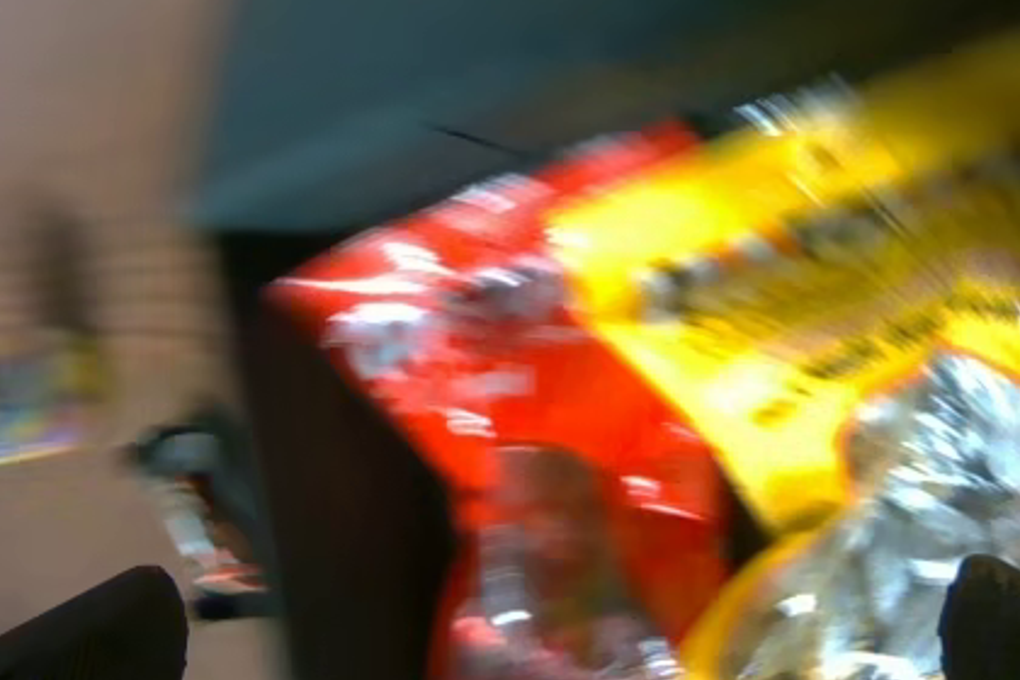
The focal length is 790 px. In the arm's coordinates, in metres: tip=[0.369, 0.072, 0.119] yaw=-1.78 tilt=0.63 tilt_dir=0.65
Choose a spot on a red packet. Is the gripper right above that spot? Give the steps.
Red packet: at (571, 460)
Spot straight below the gripper: (755, 480)
Error right in the image ~ -0.044 m
Error up in the image ~ 0.001 m
Image right, in the arm's axes = (cos(yaw), sin(yaw)) = (cos(-1.78), sin(-1.78)) = (-0.208, -0.978)
Image up, in the arm's axes = (-sin(yaw), cos(yaw)) = (0.978, -0.208)
Move = error right * image right + error up * image up = -0.044 * (-0.208, -0.978) + 0.001 * (0.978, -0.208) = (0.010, 0.043) m
New position = tip + move = (0.369, 0.072) + (0.010, 0.043) = (0.379, 0.115) m
Length of the move = sqrt(0.010**2 + 0.043**2) = 0.044 m
Lined up (within 0.02 m)? 0.044 >= 0.02, so no
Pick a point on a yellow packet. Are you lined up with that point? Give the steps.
Yellow packet: at (841, 282)
Spot straight below the gripper: (755, 480)
Error right in the image ~ 0.017 m
Error up in the image ~ 0.044 m
Image right, in the arm's axes = (cos(yaw), sin(yaw)) = (cos(-1.78), sin(-1.78)) = (-0.208, -0.978)
Image up, in the arm's axes = (-sin(yaw), cos(yaw)) = (0.978, -0.208)
Move = error right * image right + error up * image up = 0.017 * (-0.208, -0.978) + 0.044 * (0.978, -0.208) = (0.039, -0.026) m
New position = tip + move = (0.369, 0.072) + (0.039, -0.026) = (0.408, 0.046) m
Length of the move = sqrt(0.039**2 + (-0.026)**2) = 0.047 m
Lined up (within 0.02 m)? 0.047 >= 0.02, so no
